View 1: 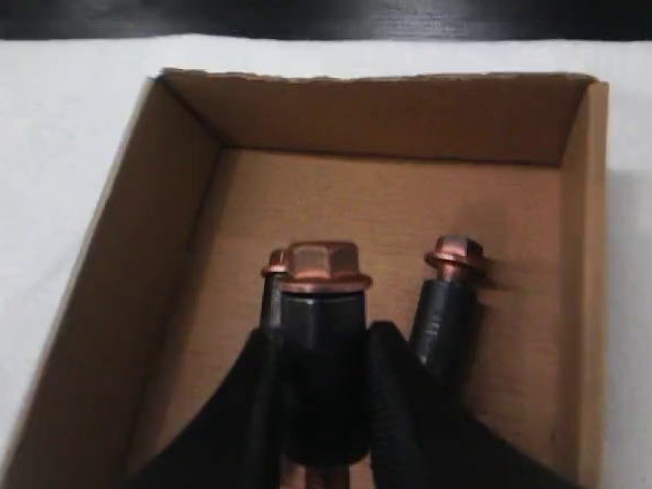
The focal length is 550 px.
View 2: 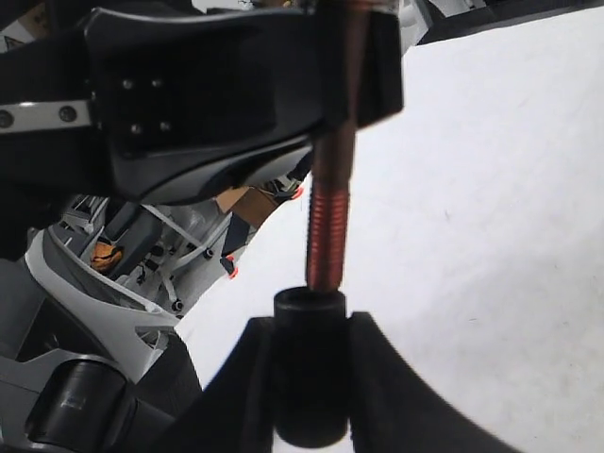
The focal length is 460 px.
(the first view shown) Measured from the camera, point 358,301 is 11.0 centimeters away.
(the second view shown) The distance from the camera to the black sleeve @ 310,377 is 10.3 centimeters.
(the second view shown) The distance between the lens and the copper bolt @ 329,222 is 10.8 centimeters.
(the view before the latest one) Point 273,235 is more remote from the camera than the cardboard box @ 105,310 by 3.1 centimeters.
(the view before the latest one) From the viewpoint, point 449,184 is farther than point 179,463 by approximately 12.6 centimeters.
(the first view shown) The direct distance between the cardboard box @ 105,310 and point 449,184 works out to 12.6 centimeters.
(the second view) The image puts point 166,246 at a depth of 338.5 centimeters.
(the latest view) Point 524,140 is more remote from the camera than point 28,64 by 31.6 centimeters.
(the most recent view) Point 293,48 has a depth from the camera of 11.0 centimeters.
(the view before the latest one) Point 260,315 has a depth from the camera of 19.9 centimeters.
